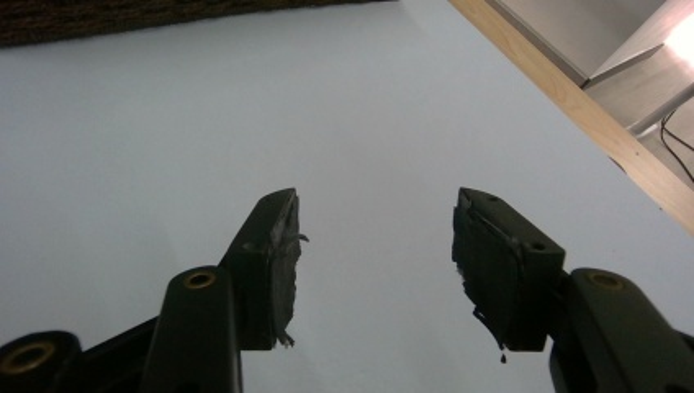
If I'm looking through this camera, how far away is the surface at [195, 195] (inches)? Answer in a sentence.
The range from the camera to the surface at [195, 195] is 8.9 inches.
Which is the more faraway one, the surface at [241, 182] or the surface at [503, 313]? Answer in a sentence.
Comparing how far the surface at [241, 182] and the surface at [503, 313] are from the camera, the farther is the surface at [241, 182].
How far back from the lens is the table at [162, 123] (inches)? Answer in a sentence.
Looking through the camera, the table at [162, 123] is about 9.7 inches away.
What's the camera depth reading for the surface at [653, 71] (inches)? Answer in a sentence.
The surface at [653, 71] lies at roughly 70.0 inches from the camera.
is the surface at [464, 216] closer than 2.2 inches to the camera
No.
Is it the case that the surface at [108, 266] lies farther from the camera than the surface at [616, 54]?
No.
